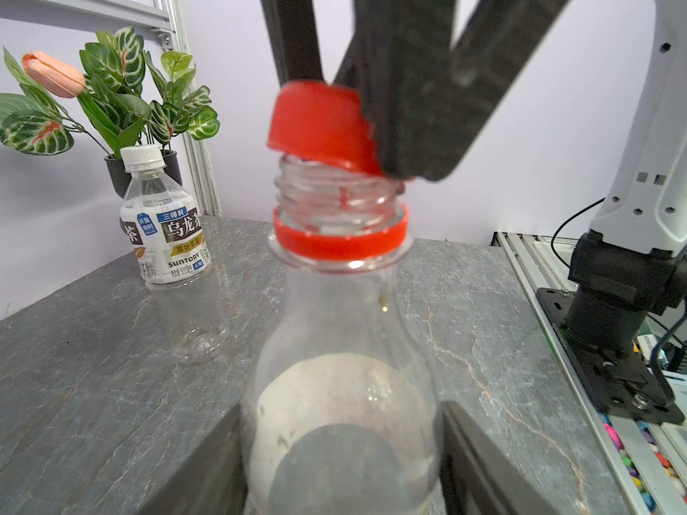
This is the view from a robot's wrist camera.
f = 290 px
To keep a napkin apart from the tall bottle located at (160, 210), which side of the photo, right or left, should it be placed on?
right

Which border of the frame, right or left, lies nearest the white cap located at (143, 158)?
left

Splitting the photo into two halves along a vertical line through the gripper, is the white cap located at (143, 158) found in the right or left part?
left

